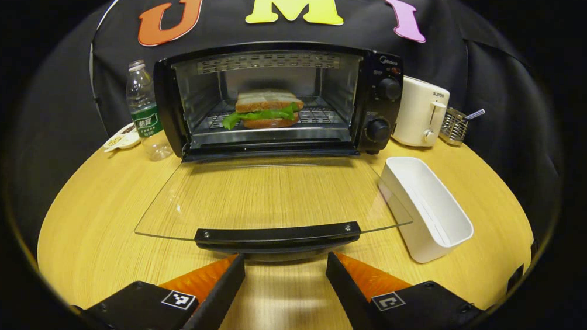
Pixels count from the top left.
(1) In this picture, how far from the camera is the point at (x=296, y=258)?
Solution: The depth is 0.139 metres.
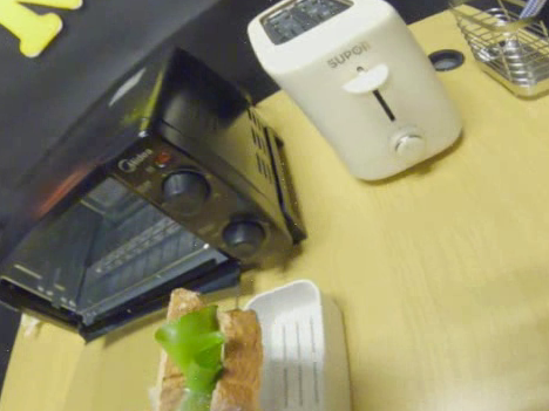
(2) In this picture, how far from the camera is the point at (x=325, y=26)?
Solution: The depth is 0.252 metres.
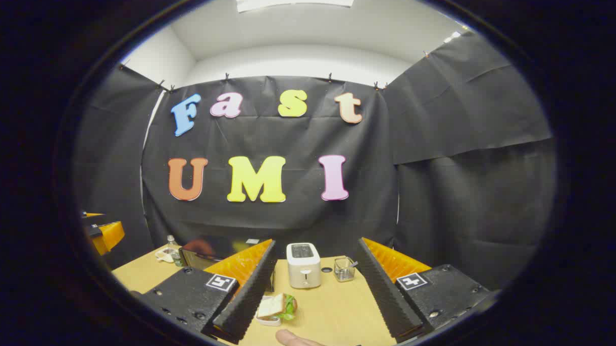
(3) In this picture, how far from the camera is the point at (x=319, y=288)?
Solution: The depth is 0.479 metres.
